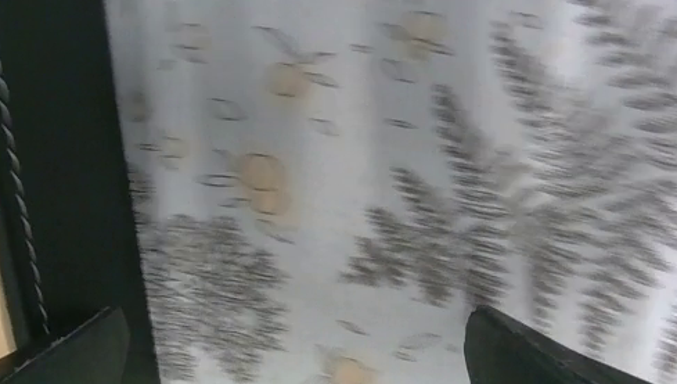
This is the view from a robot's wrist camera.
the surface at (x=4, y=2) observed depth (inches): 4.5
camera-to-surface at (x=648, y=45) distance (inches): 5.3
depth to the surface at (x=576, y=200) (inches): 5.6
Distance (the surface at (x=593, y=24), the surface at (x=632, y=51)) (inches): 0.4
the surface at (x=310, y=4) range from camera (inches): 5.6
